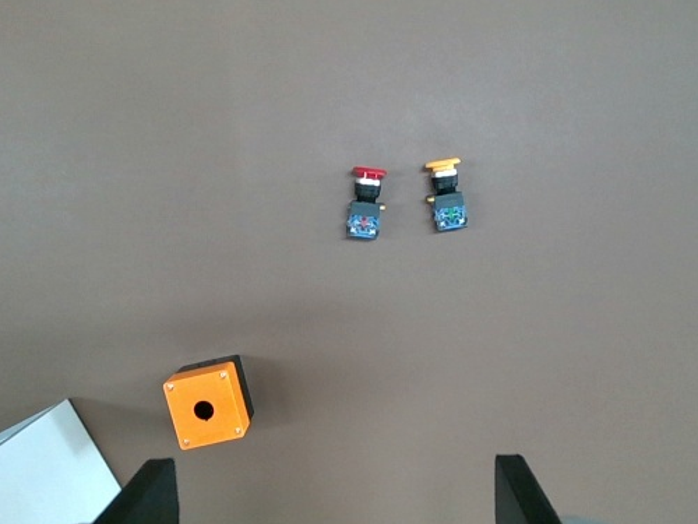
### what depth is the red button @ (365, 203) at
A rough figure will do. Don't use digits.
twenty-three inches

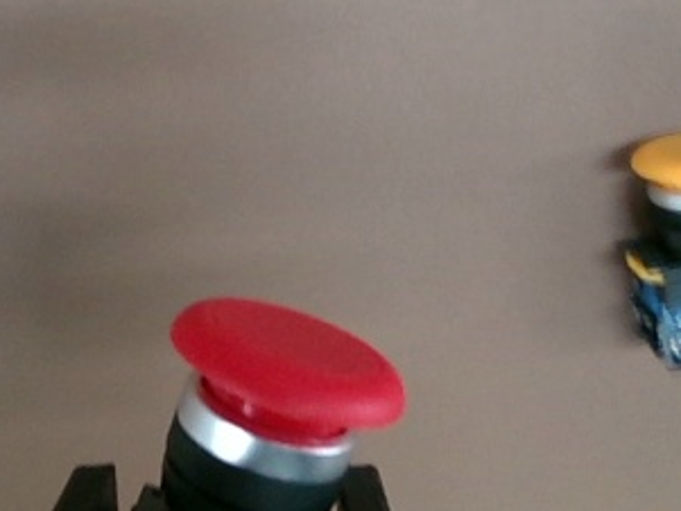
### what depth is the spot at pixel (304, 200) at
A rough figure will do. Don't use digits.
twelve inches

